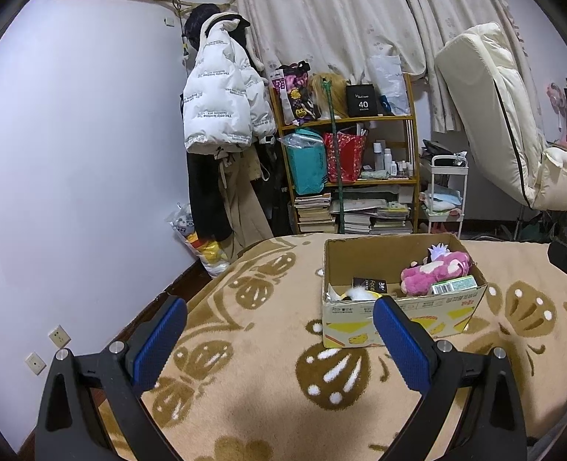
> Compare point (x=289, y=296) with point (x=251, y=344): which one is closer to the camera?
Point (x=251, y=344).
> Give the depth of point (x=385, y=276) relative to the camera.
38.8 cm.
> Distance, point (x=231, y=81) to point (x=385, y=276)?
89.4 cm.
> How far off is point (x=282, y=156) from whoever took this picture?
118.9 cm.
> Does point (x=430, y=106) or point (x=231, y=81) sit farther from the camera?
Point (x=430, y=106).
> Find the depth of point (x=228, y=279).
54.6 cm.
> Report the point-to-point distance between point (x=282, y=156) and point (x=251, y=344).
103.2 cm.
